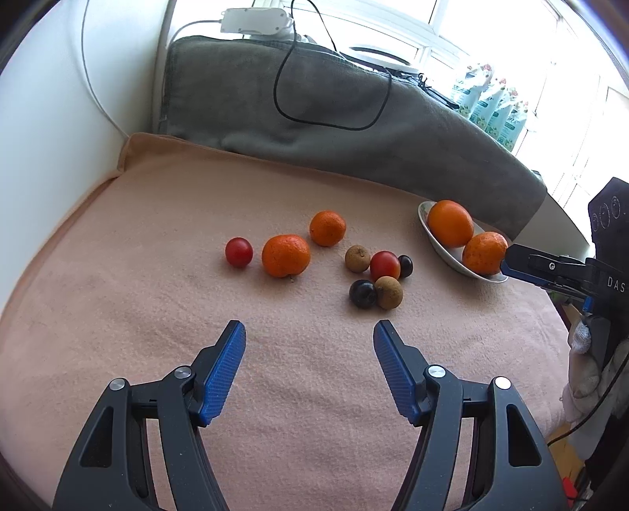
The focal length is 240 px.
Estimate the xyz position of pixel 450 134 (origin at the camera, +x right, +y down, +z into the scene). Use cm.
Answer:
(22.8, -20.6, 30.5)

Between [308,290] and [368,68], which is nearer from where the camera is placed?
[308,290]

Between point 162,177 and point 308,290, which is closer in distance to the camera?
point 308,290

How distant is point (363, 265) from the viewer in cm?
22.3

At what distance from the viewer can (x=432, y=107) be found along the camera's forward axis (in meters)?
0.28

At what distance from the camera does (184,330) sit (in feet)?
0.47

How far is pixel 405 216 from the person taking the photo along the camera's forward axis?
349 mm

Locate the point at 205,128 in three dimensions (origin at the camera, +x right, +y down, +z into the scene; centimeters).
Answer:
(-16.3, -20.7, 30.9)

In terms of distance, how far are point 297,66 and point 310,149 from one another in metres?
0.13

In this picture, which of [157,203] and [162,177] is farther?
[162,177]

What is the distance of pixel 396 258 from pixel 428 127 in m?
0.23

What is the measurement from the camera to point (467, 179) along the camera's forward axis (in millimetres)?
367

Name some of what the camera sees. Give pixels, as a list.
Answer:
- black cable [296, 120]

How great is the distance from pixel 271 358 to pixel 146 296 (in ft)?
0.34

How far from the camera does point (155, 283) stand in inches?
6.33

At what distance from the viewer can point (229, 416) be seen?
0.369 ft

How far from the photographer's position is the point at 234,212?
0.820 feet

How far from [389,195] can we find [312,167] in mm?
134
